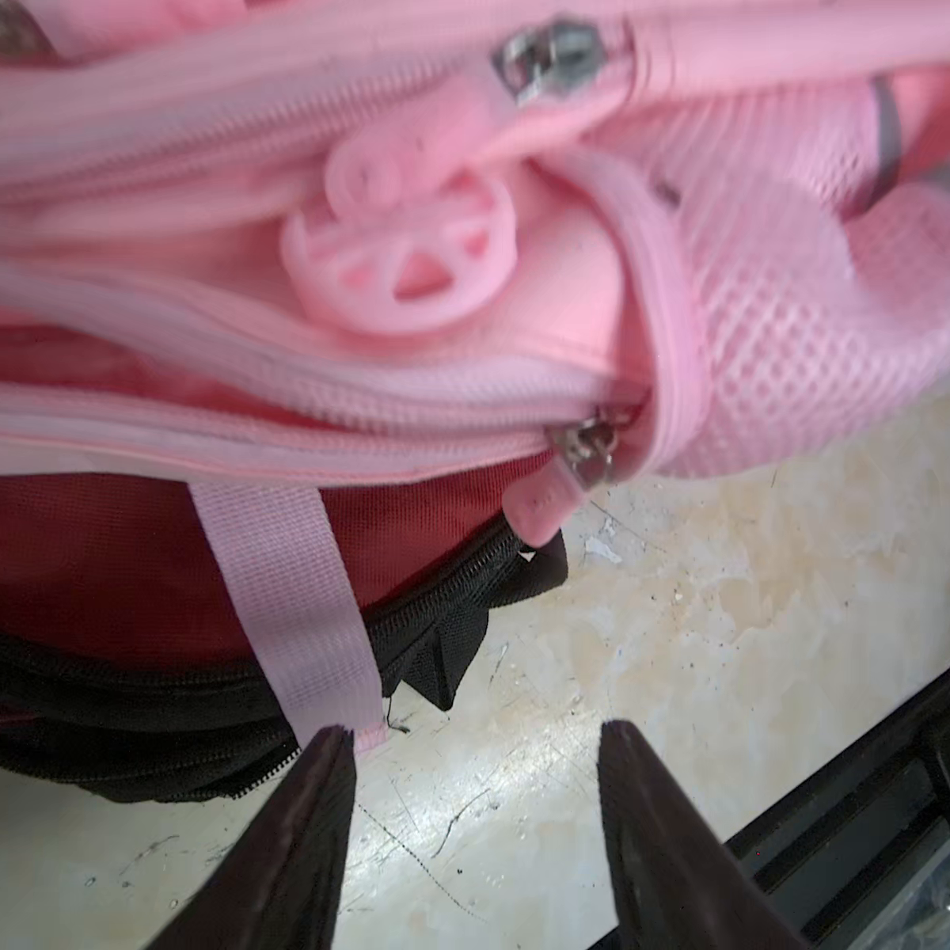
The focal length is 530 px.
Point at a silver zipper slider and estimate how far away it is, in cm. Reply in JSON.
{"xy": [551, 61], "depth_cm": 7.7}
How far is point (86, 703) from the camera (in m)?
0.121
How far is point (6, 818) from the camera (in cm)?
16.1
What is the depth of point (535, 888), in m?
0.210
